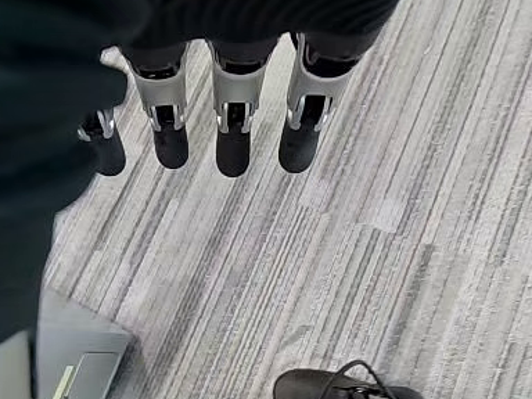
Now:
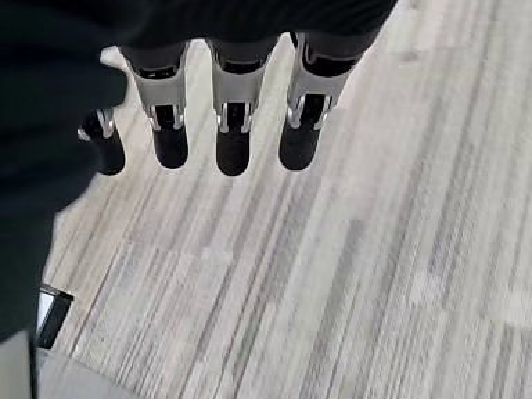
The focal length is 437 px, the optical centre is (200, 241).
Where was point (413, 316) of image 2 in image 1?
[300, 217]
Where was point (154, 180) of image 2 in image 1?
hidden
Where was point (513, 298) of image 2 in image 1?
[385, 205]
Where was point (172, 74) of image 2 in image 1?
on the gripper
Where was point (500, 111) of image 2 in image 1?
[412, 26]
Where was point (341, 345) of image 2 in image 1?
[232, 240]
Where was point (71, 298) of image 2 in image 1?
out of view
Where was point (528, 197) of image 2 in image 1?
[417, 114]
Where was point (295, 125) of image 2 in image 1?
on the gripper
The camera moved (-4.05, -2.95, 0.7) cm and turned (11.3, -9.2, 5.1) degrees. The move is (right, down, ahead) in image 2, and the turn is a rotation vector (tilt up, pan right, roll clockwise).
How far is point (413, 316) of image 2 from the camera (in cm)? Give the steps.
Match in image 1: (300, 217)
Lens distortion: small
With the camera's turn undone = (300, 217) rotated by (-11.3, 9.2, -5.1) degrees = (380, 292)
Shift in x = 380 - 413 = -33 px
Pixels from centre = 380 - 200 = 180 px
Depth = (focal length × move right - pixels from centre × move ahead) / shift = (437 × (-4.05) - 180 × 0.7) / (-33) = (-1769.85 - 126) / (-33) = -1895.85 / (-33) = 57.4 cm
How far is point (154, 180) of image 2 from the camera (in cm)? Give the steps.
Match in image 1: hidden, so can't triangulate
Depth ≈ 88.3 cm
